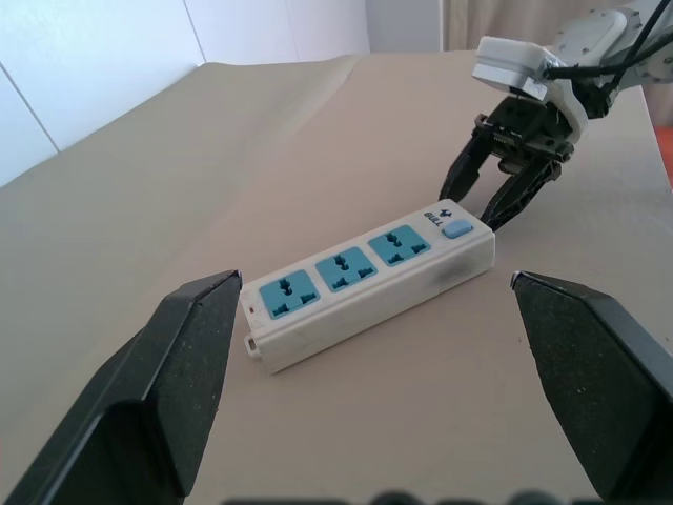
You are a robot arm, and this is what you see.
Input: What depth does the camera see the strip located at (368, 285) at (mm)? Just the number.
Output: 269
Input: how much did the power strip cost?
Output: i can't tell what it cost from a photo.
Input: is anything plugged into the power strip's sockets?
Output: no, nothing is plugged into them.
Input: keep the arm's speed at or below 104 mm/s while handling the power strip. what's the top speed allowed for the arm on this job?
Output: the arm can go up to 104 mm/s.
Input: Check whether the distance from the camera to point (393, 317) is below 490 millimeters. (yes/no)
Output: yes
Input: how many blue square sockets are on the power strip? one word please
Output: three
